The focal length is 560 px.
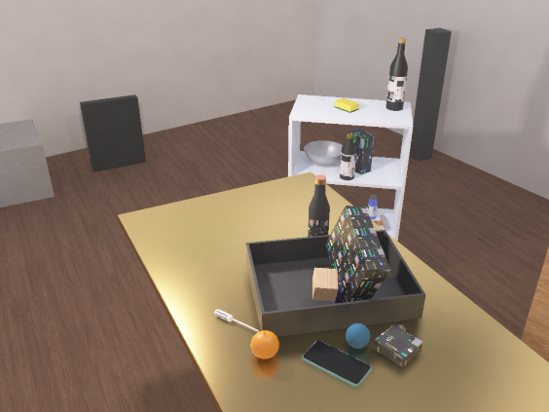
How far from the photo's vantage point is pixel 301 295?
57.32 inches

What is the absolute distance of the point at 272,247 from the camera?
1557mm

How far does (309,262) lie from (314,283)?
237 millimetres

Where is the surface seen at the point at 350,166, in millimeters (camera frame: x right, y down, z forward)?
(334, -173, 2451)

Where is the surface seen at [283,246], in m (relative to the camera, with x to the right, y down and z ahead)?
(0.026, 0.114, 1.561)

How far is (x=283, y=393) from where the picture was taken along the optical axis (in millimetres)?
1180

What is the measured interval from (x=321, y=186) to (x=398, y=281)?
13.08 inches

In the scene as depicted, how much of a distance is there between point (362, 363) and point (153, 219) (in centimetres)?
85.6

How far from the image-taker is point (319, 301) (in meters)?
1.435

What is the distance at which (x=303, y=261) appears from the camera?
158.8cm

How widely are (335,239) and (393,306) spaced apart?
0.236m

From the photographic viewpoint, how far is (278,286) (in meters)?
1.489

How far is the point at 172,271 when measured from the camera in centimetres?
155.7

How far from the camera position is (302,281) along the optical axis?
1.506 metres

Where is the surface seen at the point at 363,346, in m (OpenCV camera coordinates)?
(0.203, 0.320, 1.268)

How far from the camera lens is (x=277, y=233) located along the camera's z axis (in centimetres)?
172.3

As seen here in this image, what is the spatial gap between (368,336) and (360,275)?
14.4cm
